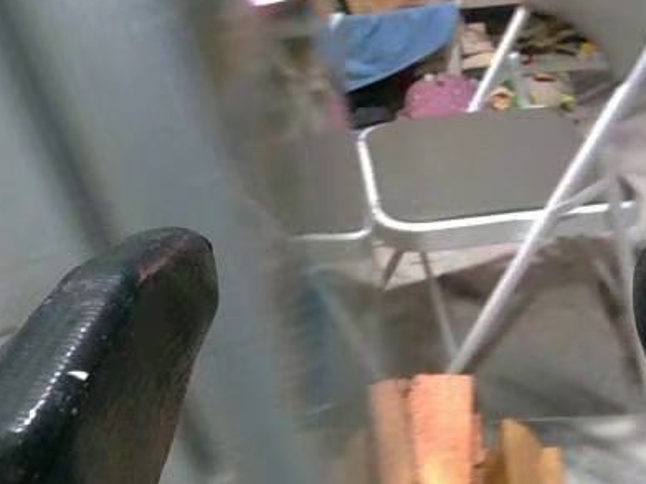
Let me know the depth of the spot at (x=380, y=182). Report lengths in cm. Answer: 96.0 cm
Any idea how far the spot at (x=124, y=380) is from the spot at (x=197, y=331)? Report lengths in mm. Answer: 28 mm
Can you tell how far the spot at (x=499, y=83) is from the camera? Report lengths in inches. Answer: 44.3 in
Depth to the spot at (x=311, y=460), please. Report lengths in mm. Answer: 265 mm
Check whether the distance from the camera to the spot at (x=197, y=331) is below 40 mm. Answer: no
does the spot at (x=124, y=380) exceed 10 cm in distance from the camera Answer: no
